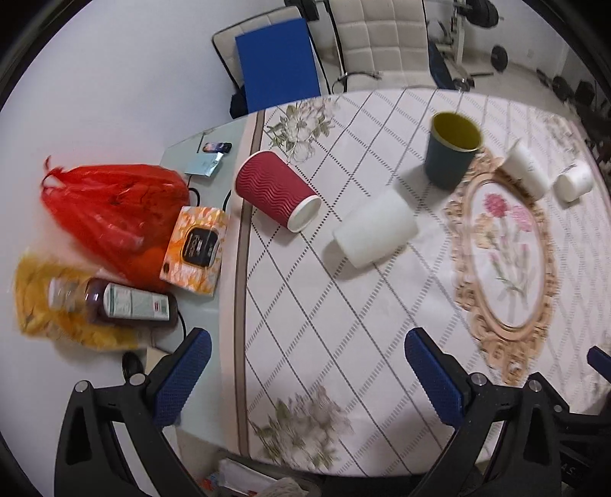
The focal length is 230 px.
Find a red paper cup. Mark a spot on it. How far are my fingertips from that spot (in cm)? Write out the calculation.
Where the fingertips would meet: pixel (307, 319), depth ≈ 13.1 cm
Red paper cup: pixel (266, 182), depth ≈ 30.6 cm
Forward = object depth - fingertip depth = 30.6 - 13.1 = 17.5 cm
Right of the fingertips ≈ -5.6 cm
Down from the fingertips ≈ -14.0 cm
Distance = sqrt(forward^2 + right^2 + down^2) = sqrt(17.5^2 + (-5.6)^2 + (-14.0)^2) = 23.1 cm
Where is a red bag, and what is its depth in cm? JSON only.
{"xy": [122, 211], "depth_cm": 30.5}
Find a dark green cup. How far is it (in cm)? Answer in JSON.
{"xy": [455, 140], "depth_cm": 24.0}
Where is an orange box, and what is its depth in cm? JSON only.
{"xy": [191, 263], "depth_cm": 33.0}
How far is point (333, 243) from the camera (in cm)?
33.3
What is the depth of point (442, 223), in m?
0.30
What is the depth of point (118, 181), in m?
0.29
